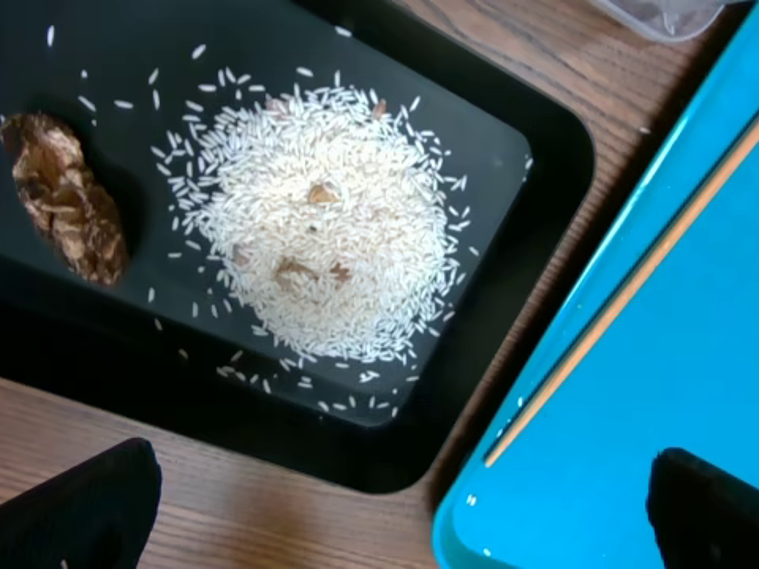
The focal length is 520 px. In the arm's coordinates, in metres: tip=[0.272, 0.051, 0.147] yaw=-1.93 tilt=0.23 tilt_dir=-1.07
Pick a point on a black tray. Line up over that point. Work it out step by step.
Black tray: at (2, 313)
Spot straight below the gripper: (355, 271)
Error right in the image ≈ -0.151 m
Error up in the image ≈ -0.014 m
Image right, in the arm's axes = (cos(yaw), sin(yaw)) = (cos(-1.93), sin(-1.93)) = (-0.352, -0.936)
Image up, in the arm's axes = (-sin(yaw), cos(yaw)) = (0.936, -0.352)
Move = error right · image right + error up · image up = -0.151 · (-0.352, -0.936) + (-0.014) · (0.936, -0.352) = (0.040, 0.146) m
Goal = tip + move = (0.272, 0.051) + (0.040, 0.146) = (0.312, 0.197) m
Length of the move = √(0.040² + 0.146²) = 0.151 m
Lined up already (within 0.02 m)? 0.151 ≥ 0.02, so no
